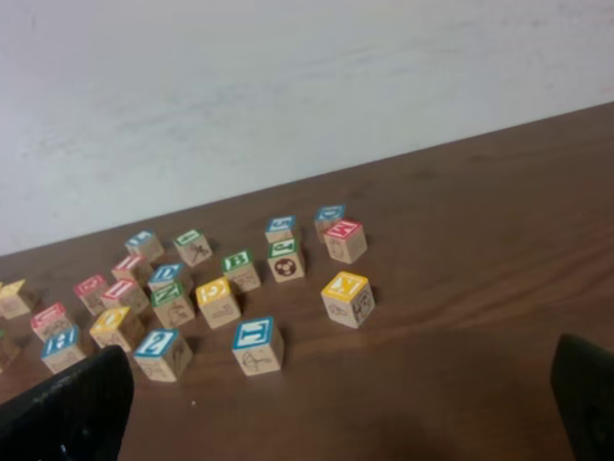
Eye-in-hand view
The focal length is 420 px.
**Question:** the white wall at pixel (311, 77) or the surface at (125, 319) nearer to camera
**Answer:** the surface at (125, 319)

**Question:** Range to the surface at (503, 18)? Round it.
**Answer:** roughly 52 cm

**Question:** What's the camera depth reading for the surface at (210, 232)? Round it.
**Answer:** roughly 56 cm

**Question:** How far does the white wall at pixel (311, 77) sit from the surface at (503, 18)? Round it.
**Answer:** roughly 26 cm

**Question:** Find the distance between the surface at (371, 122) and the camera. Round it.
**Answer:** roughly 59 cm

